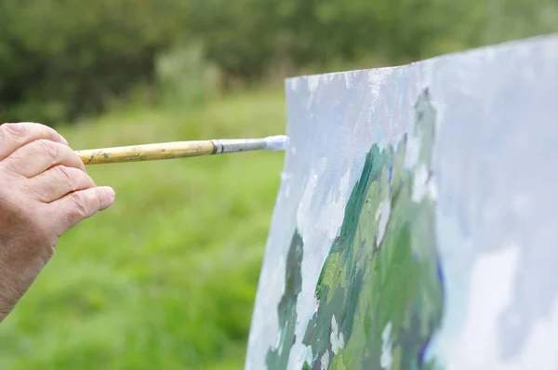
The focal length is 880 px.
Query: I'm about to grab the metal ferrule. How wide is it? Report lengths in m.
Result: 0.009 metres.
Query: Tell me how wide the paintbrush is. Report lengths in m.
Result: 0.012 metres.
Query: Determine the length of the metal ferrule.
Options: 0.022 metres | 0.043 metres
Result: 0.043 metres
